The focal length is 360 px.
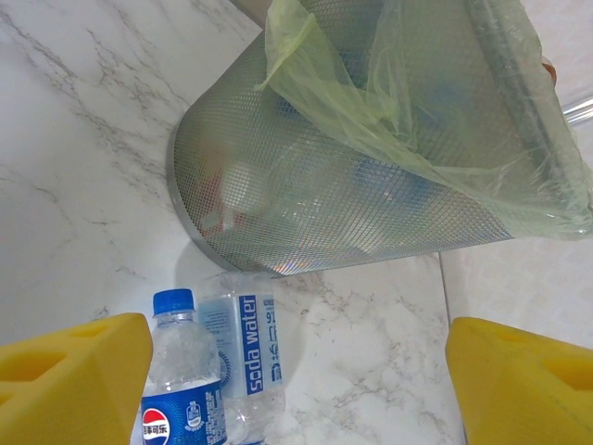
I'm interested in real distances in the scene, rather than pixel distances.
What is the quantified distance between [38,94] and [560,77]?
0.783 meters

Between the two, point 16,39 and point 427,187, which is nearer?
point 427,187

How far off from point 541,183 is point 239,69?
0.212 m

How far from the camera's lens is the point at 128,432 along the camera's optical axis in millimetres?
85

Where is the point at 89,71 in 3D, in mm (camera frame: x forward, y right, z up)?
(314, -180, 130)

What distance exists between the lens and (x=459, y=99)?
15.4 centimetres

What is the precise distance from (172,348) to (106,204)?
0.127m

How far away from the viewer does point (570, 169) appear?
0.506 ft

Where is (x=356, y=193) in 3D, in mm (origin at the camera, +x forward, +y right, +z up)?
(224, 37, 17)

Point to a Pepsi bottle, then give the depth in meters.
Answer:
(181,371), 0.255 meters

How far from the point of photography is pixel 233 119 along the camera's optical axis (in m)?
0.266

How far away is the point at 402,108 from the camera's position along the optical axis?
0.170 metres

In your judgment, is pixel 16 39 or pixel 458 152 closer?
pixel 458 152

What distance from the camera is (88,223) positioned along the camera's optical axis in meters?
0.279

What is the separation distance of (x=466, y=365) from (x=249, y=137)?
207 mm

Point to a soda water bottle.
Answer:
(245, 347)

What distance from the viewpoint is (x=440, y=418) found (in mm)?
587

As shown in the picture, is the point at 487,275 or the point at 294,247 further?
the point at 487,275

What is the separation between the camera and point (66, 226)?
26.7 cm
